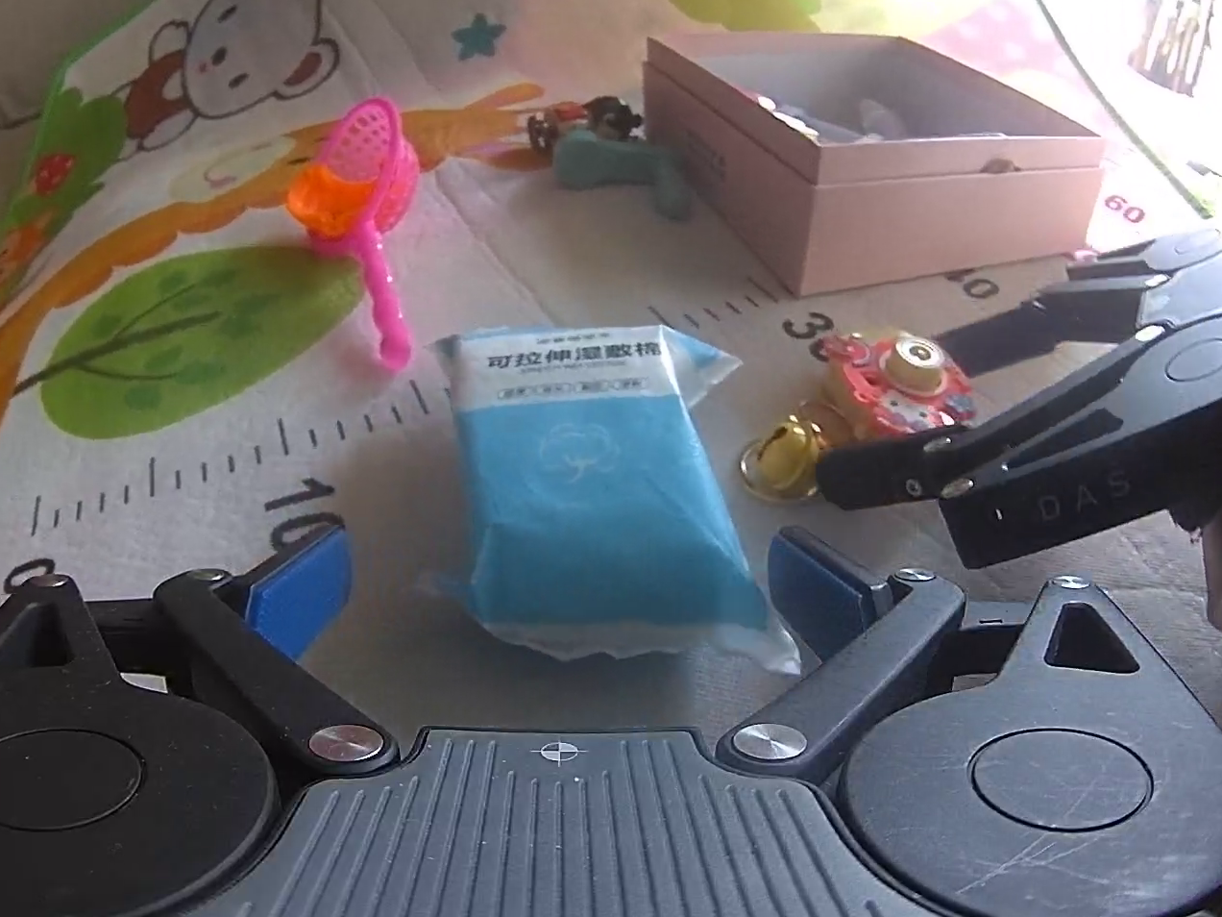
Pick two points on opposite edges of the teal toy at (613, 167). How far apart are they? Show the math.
Real span ~ 7.5 cm
Edge pixels: (554, 150), (690, 190)
Span in pixels = sqrt((690 - 554)**2 + (190 - 150)**2) = 142 px
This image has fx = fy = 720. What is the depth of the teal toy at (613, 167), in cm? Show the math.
Depth = focal length * real span / span in pixels = 720 * 7.5 / 142 = 38.0 cm
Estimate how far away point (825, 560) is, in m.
0.115
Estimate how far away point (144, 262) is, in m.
0.344
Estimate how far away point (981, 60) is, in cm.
48.5
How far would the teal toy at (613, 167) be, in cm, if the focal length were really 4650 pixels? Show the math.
Depth = focal length * real span / span in pixels = 4650 * 7.5 / 142 = 245.6 cm
